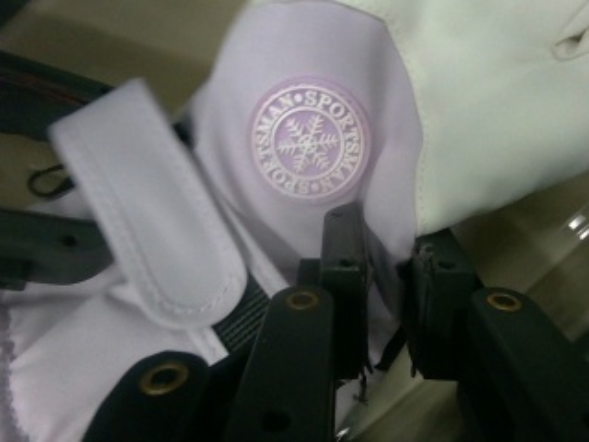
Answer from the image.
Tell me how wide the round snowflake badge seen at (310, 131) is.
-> 2.3 centimetres
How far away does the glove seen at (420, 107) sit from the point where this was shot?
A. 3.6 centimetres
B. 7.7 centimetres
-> B.
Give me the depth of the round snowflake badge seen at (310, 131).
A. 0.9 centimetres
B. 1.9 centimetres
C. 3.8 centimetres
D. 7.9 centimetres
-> D.
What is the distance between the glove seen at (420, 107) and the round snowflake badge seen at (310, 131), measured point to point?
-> 2.2 centimetres
